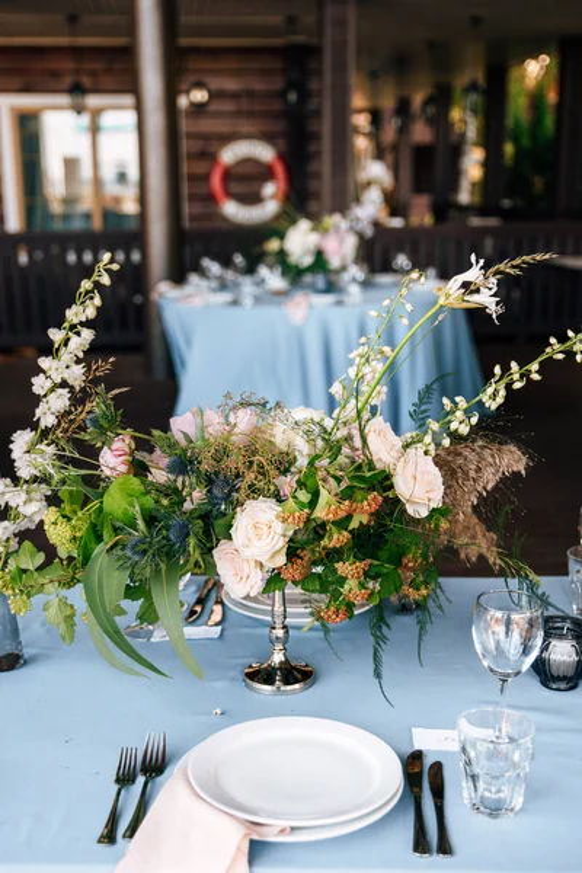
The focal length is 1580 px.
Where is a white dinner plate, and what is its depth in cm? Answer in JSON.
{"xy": [323, 828], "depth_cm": 187.3}
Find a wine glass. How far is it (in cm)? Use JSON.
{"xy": [508, 632], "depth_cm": 207.5}
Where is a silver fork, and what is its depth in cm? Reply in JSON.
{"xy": [149, 773], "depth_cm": 200.7}
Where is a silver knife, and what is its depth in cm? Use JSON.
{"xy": [416, 795], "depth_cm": 194.1}
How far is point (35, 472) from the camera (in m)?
2.176
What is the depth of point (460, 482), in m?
2.203
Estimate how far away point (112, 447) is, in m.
2.221
